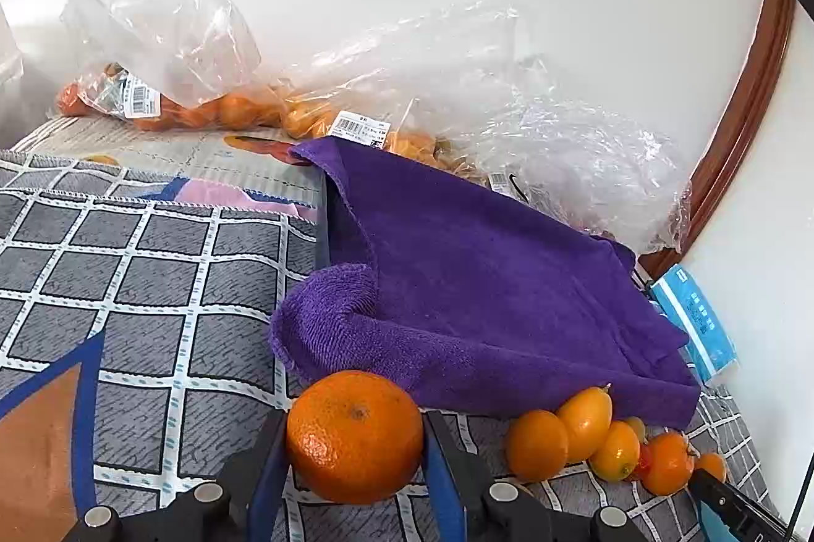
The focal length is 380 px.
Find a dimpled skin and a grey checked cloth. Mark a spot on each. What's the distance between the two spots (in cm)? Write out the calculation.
Dimpled skin: pixel (352, 428), depth: about 9.8 cm
Grey checked cloth: pixel (91, 258), depth: about 15.7 cm
Offset across the image: about 14.6 cm
Depth offset = 15.7 - 9.8 = 5.9 cm
Straight-line distance = sqrt(offset across the image^2 + depth offset^2) = sqrt(14.6^2 + 5.9^2) = 15.7 cm
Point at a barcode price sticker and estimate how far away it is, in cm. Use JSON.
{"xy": [355, 127], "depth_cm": 33.4}
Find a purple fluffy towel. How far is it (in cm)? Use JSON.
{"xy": [452, 292], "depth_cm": 23.3}
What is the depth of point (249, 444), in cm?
12.3
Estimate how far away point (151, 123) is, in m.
0.264
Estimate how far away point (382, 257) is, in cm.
23.4
